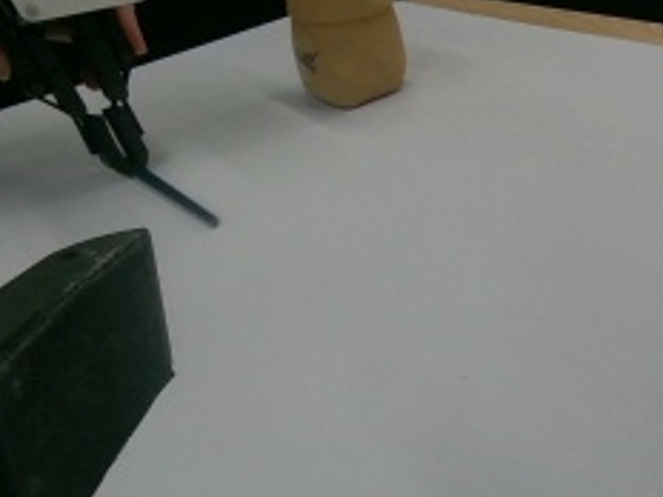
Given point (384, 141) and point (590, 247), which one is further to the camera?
point (384, 141)

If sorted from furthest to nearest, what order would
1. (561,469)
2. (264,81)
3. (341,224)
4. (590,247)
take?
(264,81)
(341,224)
(590,247)
(561,469)

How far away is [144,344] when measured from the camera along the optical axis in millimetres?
91

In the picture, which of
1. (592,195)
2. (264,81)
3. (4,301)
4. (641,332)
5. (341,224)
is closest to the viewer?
(4,301)

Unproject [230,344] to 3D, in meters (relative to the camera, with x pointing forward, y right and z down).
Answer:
(0.258, -0.039, 0.039)

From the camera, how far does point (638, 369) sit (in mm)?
191

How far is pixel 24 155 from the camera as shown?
491mm

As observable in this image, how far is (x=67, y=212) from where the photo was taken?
39.4cm

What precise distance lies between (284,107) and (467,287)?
0.860 ft

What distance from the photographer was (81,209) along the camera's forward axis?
395 mm

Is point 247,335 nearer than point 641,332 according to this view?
No

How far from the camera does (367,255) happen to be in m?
0.28

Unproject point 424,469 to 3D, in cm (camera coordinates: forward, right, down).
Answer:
(18.4, 2.8, 6.7)

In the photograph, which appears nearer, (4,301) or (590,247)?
(4,301)

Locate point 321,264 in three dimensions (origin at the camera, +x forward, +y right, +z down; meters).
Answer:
(0.290, -0.003, 0.007)

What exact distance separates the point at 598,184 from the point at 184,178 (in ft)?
0.80

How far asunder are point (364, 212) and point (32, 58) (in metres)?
0.21

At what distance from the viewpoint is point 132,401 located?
87 mm

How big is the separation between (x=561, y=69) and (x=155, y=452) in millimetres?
352

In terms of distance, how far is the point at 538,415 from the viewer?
0.19 metres

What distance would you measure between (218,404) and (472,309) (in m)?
0.10

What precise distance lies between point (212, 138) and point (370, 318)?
241mm

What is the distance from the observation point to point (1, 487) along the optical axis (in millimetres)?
64
